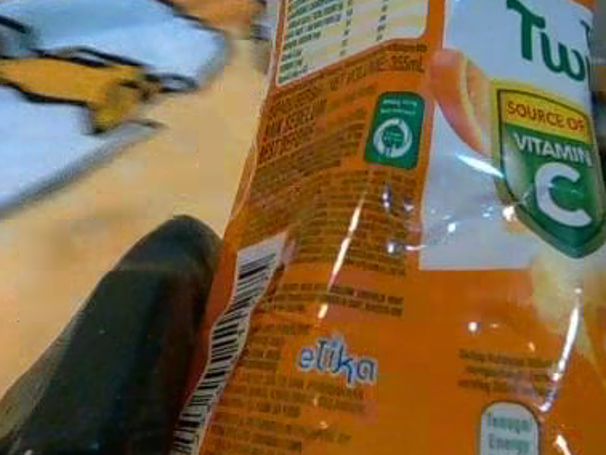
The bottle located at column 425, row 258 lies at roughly 6.3 centimeters from the camera.
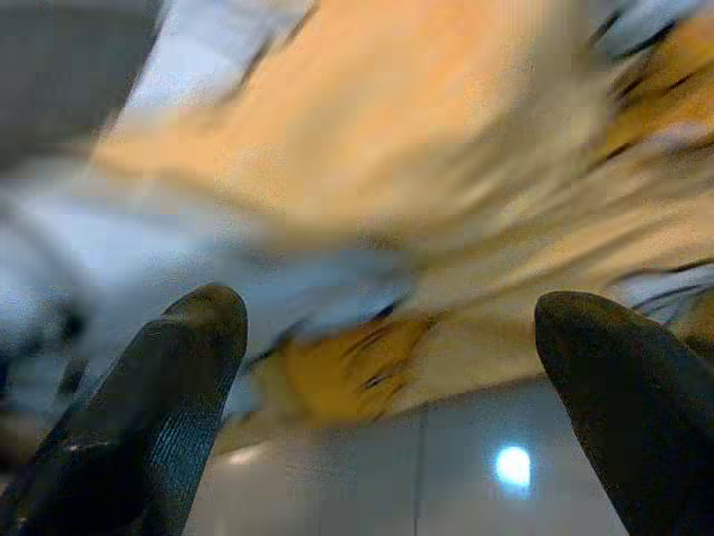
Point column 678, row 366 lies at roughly 6.6 centimeters from the camera.
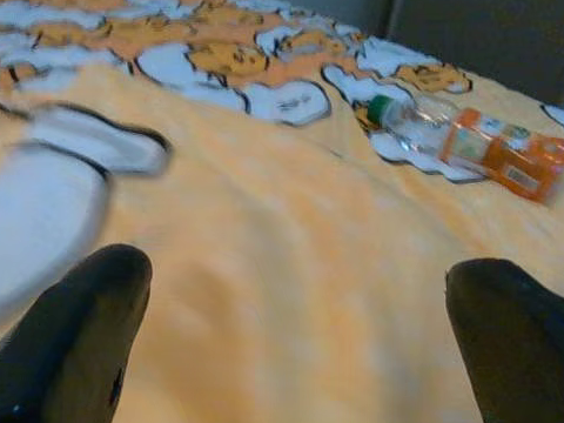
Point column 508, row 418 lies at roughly 8.1 centimeters from the camera.
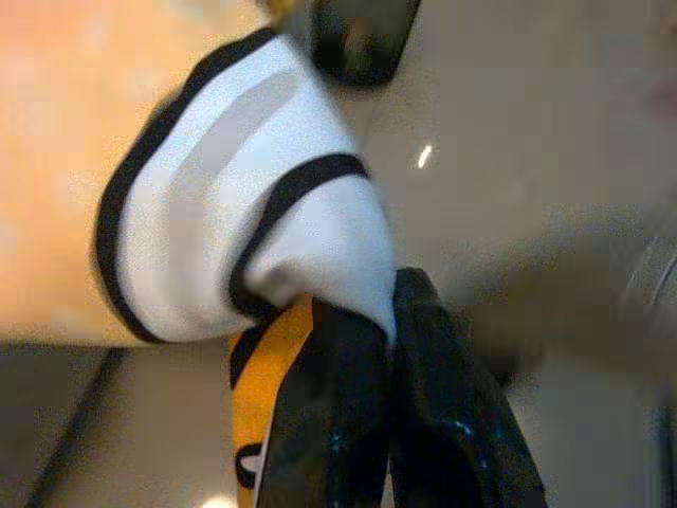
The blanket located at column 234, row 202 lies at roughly 7.7 centimeters from the camera.
